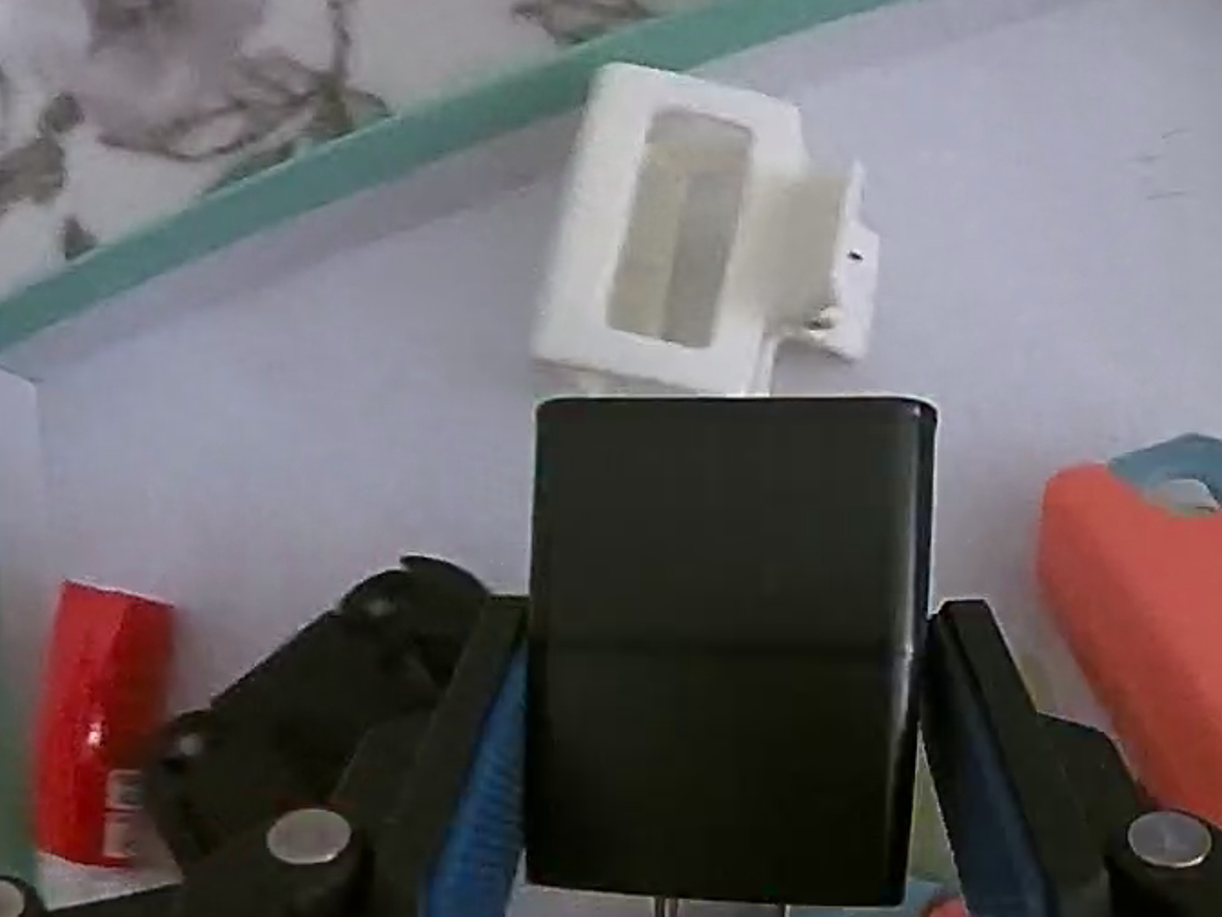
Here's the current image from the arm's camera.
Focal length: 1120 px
### Suppose the white clip and the black plug charger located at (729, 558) were shifted, keeping their distances from the camera, so it looked straight through both. Which would be in front, the black plug charger or the white clip?
the black plug charger

### Dragging both straight at the camera, does the white clip reach it before the black plug charger?
no

